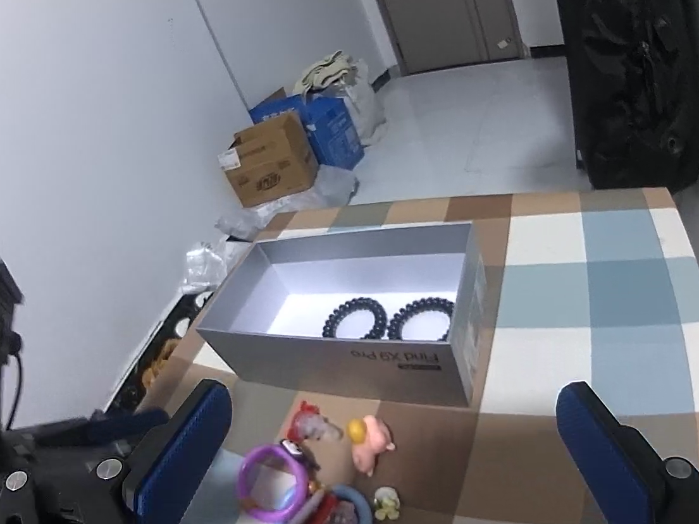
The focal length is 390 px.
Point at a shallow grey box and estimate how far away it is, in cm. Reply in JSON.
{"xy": [264, 320], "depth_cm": 30.6}
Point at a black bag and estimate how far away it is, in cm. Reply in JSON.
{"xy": [632, 57], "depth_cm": 32.2}
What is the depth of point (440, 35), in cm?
211.9
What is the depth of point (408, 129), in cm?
162.1
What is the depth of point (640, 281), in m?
0.230
